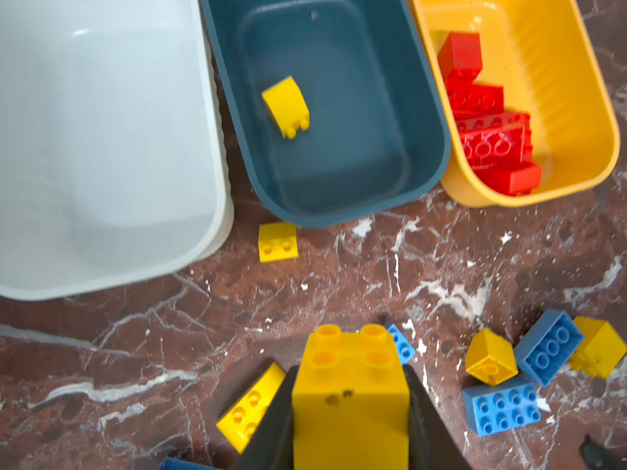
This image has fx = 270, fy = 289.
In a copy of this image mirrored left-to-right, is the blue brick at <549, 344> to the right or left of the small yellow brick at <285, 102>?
left
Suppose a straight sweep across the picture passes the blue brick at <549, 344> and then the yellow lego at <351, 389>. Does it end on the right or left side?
left
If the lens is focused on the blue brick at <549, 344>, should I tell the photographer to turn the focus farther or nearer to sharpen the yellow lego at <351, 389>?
nearer
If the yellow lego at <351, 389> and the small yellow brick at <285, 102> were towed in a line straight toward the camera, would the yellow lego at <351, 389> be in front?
yes
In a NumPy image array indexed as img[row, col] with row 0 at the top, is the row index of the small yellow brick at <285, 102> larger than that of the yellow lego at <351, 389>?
no
